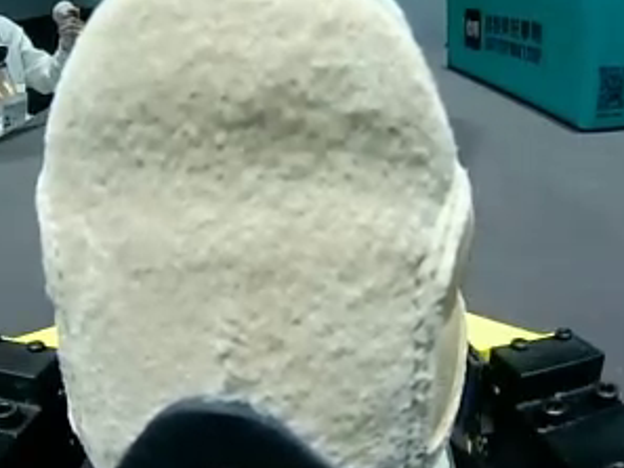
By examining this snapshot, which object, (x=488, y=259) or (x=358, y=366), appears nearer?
(x=358, y=366)

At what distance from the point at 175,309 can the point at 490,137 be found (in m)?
0.353

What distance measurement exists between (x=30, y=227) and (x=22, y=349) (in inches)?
7.73

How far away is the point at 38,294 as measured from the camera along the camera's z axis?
181 millimetres

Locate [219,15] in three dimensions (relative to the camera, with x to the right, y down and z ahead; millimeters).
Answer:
(-11, -27, 50)

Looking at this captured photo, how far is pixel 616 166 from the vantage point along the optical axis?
11.05 inches

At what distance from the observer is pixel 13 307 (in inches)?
6.70

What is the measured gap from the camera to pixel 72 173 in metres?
0.056

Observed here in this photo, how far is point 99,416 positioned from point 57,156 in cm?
4.0

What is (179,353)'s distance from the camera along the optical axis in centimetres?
5.5

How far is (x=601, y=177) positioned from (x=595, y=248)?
0.103 meters

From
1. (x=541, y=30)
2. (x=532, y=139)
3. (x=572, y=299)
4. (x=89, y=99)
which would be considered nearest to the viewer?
(x=89, y=99)

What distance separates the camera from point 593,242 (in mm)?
201

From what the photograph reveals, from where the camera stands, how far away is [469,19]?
0.541 m

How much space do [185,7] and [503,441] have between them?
9.2 cm

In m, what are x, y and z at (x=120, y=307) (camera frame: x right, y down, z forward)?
(-0.025, 0.011, 0.056)

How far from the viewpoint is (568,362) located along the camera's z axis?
7.3 centimetres

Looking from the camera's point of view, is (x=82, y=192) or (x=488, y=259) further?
(x=488, y=259)

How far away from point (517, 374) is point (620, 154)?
1.066 ft

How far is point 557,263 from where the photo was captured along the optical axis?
7.48 inches

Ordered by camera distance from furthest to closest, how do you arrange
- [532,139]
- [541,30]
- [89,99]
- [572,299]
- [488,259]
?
[541,30]
[532,139]
[488,259]
[572,299]
[89,99]

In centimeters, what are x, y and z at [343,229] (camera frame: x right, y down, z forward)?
(0.4, -0.1, 5.6)

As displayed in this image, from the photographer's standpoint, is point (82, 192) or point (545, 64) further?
point (545, 64)
